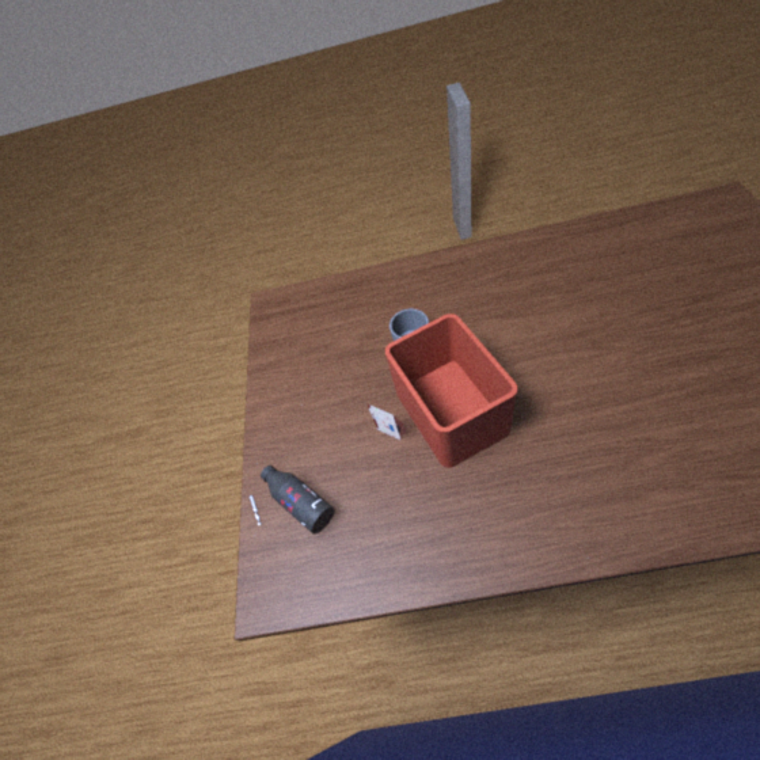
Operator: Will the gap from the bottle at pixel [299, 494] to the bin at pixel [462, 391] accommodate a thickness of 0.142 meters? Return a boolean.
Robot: true
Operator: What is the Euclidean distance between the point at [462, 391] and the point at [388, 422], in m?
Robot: 0.169
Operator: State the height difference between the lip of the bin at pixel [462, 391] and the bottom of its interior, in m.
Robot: 0.140
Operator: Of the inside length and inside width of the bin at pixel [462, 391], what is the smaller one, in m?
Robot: 0.133
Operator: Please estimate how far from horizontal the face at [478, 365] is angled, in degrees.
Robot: 90
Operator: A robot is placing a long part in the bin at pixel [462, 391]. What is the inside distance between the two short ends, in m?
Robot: 0.186
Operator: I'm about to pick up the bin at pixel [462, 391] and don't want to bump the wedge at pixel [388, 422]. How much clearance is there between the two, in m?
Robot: 0.014
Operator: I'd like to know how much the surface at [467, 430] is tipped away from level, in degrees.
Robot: 90
